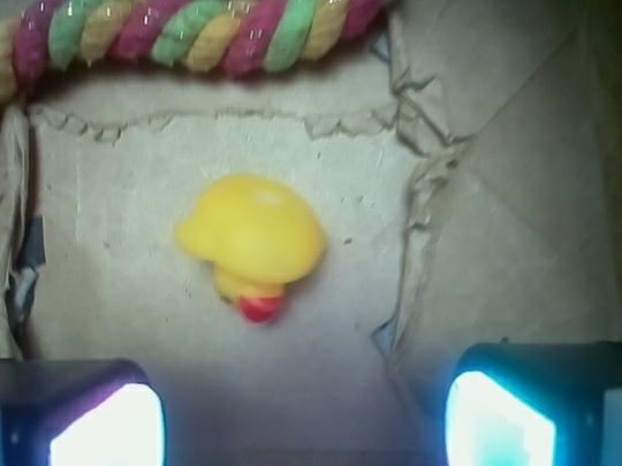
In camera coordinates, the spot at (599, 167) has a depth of 4.1 in.
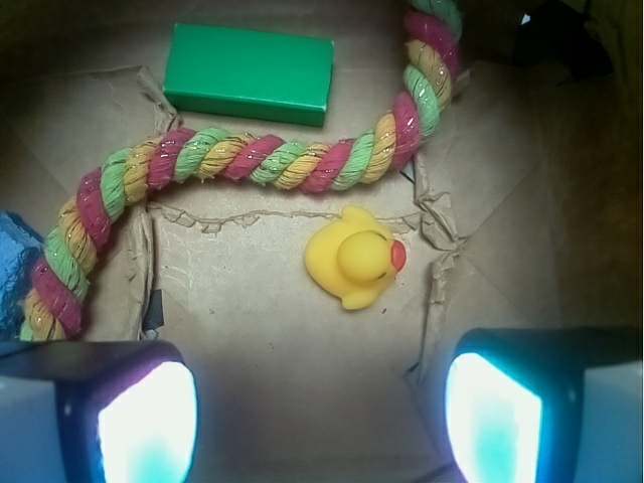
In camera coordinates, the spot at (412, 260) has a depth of 5.1 in.
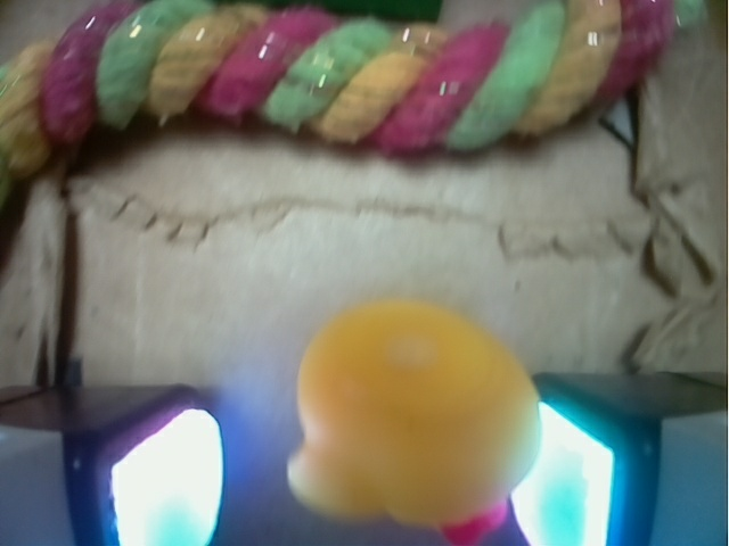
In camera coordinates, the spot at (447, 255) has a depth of 2.6 in.
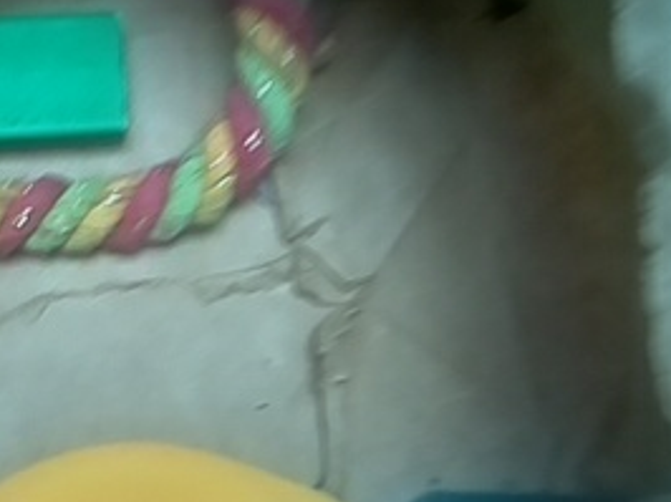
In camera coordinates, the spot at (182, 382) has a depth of 8.1 in.
